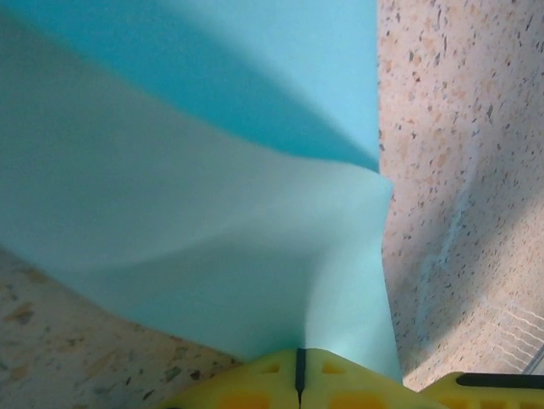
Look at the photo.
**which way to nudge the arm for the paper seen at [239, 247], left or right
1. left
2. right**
1.

